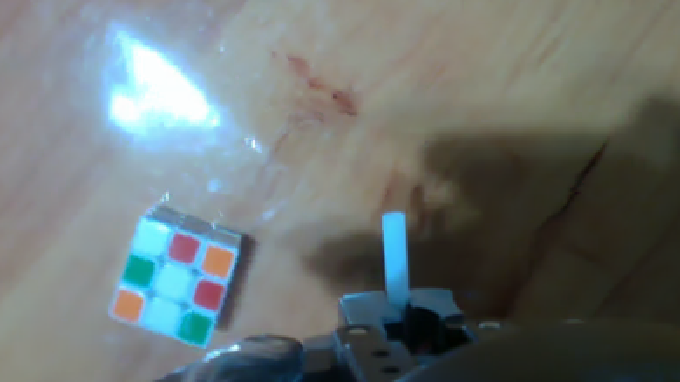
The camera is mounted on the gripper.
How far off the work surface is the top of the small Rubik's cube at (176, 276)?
55 mm
